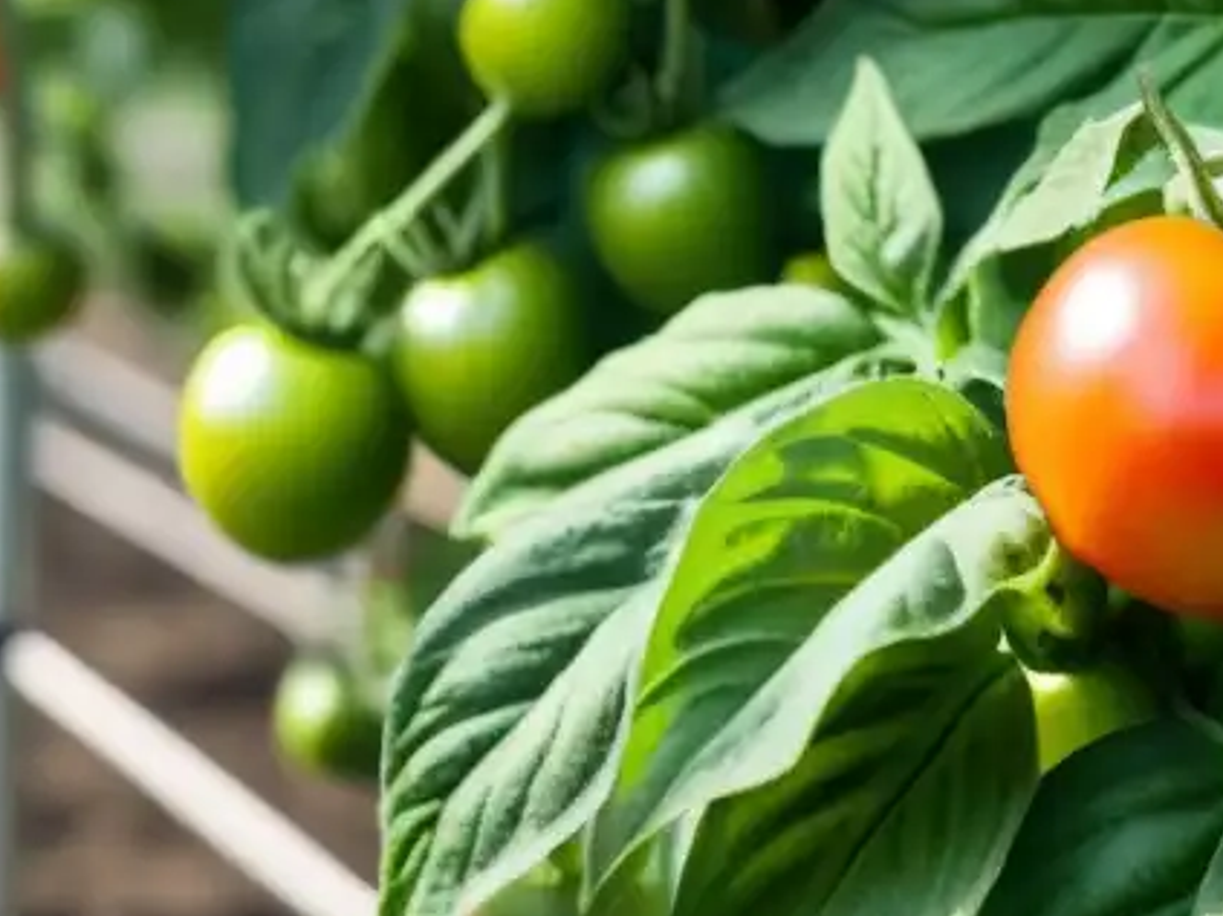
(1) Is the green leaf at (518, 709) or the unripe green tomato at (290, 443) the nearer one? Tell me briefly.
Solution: Going with the green leaf.
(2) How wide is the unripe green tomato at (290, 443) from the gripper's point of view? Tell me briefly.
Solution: Around 4.6 centimeters across.
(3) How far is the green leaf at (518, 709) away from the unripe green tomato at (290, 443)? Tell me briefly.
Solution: Approximately 15.9 centimeters.
